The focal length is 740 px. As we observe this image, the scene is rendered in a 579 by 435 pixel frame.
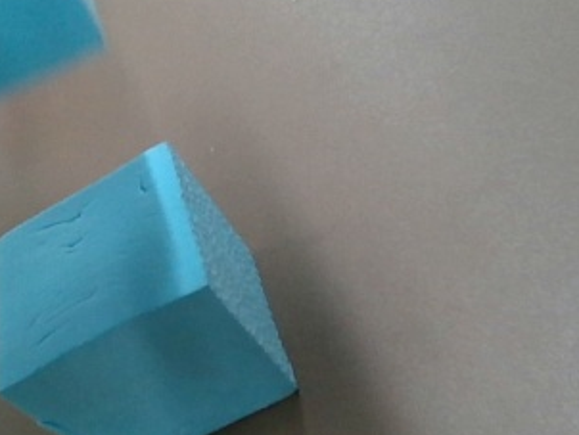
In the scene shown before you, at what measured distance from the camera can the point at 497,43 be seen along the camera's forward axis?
0.914ft

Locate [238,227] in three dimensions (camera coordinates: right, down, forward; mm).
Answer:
(-19, 4, 271)

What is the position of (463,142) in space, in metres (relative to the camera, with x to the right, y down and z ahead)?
(0.057, -0.025, 0.256)

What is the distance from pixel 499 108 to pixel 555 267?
0.068 meters

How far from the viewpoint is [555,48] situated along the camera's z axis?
0.875ft

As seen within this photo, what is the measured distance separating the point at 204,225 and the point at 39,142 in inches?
7.33

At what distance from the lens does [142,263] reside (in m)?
0.189

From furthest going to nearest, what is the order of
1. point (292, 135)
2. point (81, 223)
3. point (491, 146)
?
point (292, 135) > point (491, 146) > point (81, 223)

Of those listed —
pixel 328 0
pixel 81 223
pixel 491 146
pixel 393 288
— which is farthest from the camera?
pixel 328 0

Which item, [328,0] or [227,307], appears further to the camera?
[328,0]

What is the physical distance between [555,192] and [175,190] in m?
0.114

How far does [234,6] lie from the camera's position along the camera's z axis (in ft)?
1.189

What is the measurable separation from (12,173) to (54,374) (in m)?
0.195

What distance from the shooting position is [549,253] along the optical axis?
0.218 metres

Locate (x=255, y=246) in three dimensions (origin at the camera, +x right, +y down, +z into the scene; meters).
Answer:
(-0.012, 0.010, 0.262)

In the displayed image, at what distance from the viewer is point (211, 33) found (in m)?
0.356

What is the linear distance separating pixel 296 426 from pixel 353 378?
22mm

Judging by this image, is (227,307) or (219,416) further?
(219,416)

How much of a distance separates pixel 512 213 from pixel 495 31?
0.085m

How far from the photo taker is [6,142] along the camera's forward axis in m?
0.370

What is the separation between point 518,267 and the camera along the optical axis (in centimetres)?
21.9

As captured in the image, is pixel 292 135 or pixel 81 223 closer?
pixel 81 223

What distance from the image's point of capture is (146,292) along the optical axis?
182 mm
